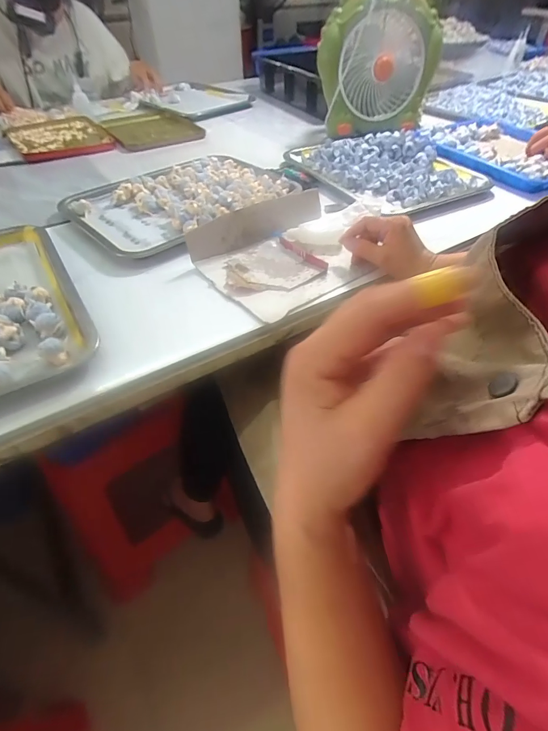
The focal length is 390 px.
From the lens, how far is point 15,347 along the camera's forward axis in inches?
16.27

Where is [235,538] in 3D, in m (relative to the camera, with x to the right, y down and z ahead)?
(-0.113, 0.504, 1.140)

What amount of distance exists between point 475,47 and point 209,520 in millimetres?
1978

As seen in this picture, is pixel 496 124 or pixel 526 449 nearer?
pixel 526 449

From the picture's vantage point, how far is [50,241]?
55.6 centimetres

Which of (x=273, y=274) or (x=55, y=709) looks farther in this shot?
(x=55, y=709)

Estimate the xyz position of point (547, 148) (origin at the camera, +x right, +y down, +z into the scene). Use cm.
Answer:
(51.5, -40.9, 73.9)

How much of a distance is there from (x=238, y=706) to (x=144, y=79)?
7.248ft

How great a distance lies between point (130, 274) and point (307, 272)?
0.785 ft

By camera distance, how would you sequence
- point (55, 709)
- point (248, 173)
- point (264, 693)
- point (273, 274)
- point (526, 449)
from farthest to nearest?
point (264, 693) > point (55, 709) > point (248, 173) > point (273, 274) > point (526, 449)

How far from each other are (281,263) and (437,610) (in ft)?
1.473

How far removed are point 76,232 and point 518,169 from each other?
0.775 meters

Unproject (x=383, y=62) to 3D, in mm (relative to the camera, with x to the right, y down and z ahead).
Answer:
(227, -631, 816)

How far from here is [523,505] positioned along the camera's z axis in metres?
0.133

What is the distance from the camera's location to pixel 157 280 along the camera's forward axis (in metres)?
0.528

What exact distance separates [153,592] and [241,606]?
0.235 m

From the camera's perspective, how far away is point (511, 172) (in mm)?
720

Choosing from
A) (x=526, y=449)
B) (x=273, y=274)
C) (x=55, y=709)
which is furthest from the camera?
(x=55, y=709)

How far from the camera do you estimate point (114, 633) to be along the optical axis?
3.211ft

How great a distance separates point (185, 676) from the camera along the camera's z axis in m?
0.919

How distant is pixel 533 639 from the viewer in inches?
4.48

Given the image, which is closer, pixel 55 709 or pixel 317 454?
pixel 317 454

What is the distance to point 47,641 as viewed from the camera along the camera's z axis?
880 mm
